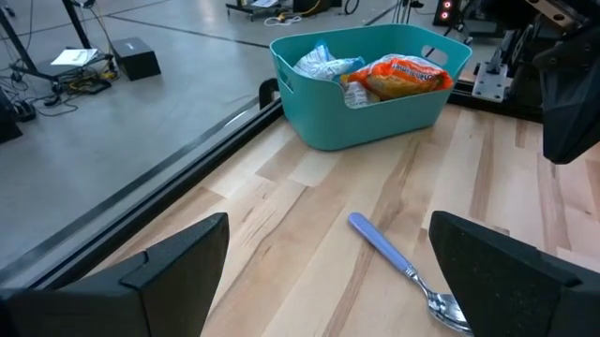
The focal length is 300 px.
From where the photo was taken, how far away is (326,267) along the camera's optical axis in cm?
30.3

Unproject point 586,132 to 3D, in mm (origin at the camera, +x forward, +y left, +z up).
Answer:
(190, -179, 25)

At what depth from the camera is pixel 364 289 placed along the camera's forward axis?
28.4 cm

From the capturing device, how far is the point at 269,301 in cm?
27.5

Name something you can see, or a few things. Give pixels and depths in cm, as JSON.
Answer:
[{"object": "smooth teal tub", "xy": [375, 116], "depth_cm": 41.9}]

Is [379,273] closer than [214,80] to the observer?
Yes

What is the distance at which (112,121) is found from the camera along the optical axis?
2.215 metres

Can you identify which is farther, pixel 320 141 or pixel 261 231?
pixel 320 141

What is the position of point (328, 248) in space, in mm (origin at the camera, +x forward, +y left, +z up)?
(319, -27, -81)

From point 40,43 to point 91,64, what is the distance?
35.08 inches

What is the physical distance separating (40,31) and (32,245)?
3.205 meters

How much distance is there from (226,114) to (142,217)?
203.6 cm

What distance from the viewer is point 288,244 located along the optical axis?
323mm

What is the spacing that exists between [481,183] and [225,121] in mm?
2015

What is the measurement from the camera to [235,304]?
0.273 m

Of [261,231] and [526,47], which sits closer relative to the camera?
[261,231]

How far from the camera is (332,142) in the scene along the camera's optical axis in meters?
0.430

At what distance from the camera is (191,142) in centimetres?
200.1
